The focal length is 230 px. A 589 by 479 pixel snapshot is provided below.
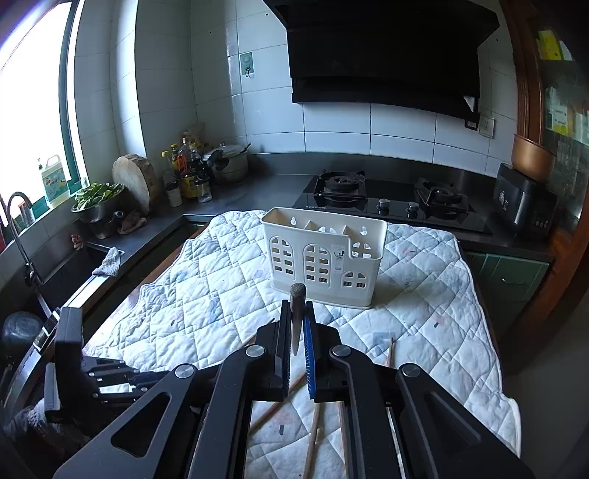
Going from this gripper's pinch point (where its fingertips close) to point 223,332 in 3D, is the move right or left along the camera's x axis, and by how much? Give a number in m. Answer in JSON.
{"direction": "left", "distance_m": 0.119}

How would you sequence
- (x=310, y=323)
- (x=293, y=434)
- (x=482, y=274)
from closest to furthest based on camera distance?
1. (x=310, y=323)
2. (x=293, y=434)
3. (x=482, y=274)

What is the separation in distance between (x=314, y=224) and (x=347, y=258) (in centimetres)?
9.1

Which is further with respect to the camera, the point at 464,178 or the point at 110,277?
the point at 464,178

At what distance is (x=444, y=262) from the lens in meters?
0.45

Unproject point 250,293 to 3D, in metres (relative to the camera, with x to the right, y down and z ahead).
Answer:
(-0.082, 0.082, 0.424)

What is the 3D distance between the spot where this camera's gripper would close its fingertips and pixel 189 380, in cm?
7.8

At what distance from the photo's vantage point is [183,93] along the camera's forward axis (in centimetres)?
94.2

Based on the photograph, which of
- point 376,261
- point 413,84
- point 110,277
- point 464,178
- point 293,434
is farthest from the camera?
point 464,178

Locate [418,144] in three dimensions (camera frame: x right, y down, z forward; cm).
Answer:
(60.8, -51.5, 89.3)

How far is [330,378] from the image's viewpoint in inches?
2.74

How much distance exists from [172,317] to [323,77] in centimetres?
106.9

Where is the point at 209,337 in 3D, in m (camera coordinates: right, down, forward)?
(-0.141, 0.144, 0.341)

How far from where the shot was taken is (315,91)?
0.85 m

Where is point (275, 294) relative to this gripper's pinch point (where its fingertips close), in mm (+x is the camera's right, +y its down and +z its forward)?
(-35, 45, 291)

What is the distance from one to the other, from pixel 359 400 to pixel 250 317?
34.4 cm

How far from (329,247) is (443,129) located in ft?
3.30

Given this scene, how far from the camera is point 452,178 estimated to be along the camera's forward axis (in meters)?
0.89

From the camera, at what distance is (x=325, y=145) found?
1.05 metres

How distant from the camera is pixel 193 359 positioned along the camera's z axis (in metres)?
0.31

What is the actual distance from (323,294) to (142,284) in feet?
1.44

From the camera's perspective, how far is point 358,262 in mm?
327

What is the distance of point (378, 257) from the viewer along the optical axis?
34.6 cm

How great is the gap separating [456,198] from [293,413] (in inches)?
35.52

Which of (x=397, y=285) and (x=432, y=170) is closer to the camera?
(x=397, y=285)

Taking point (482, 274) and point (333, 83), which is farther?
point (333, 83)

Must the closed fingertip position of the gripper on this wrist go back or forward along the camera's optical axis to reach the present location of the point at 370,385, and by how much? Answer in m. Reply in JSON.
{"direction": "back", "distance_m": 0.070}
